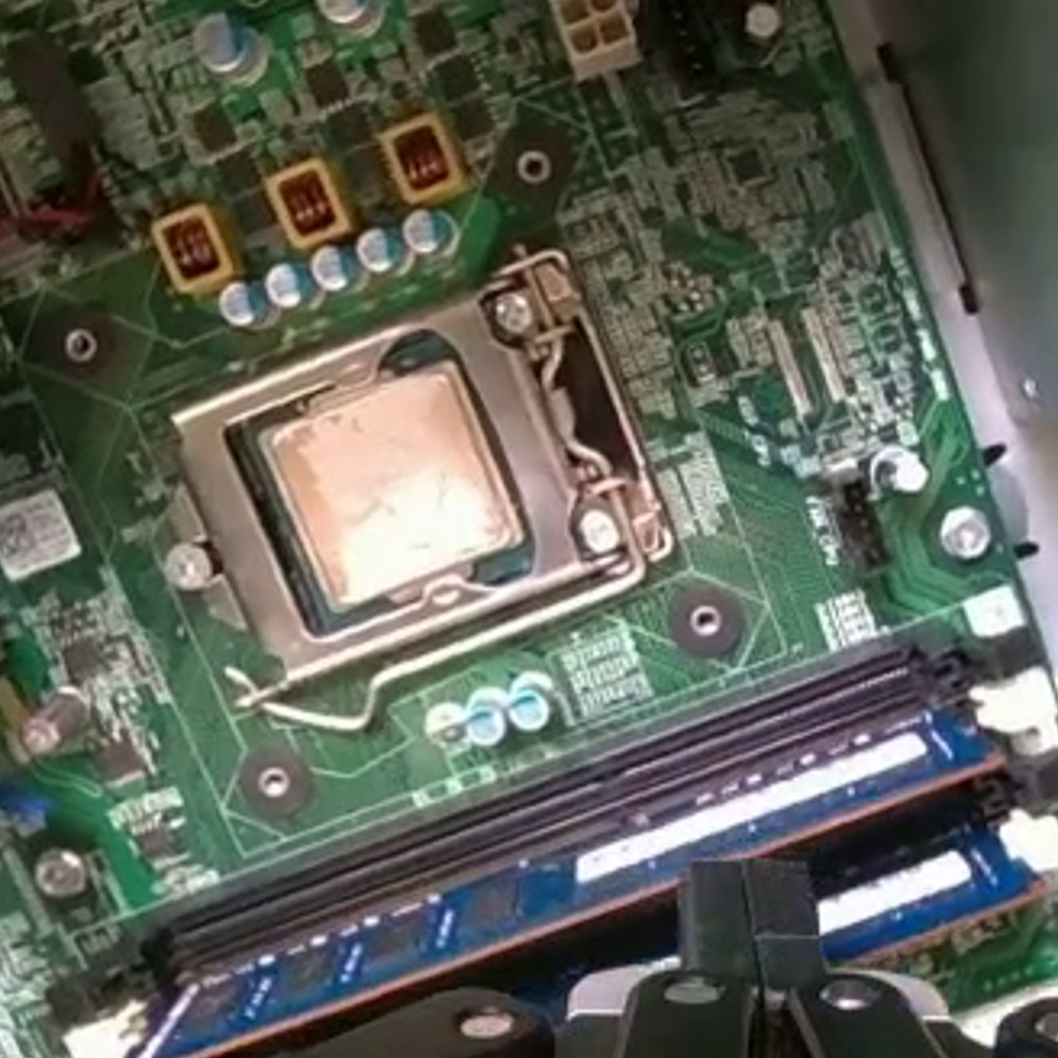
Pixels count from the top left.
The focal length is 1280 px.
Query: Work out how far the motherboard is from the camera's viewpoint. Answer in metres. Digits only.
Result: 0.193
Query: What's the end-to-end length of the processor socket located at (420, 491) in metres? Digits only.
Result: 0.072
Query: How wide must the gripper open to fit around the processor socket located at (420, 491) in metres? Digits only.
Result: 0.051
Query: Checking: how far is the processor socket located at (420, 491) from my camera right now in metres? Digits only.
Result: 0.195
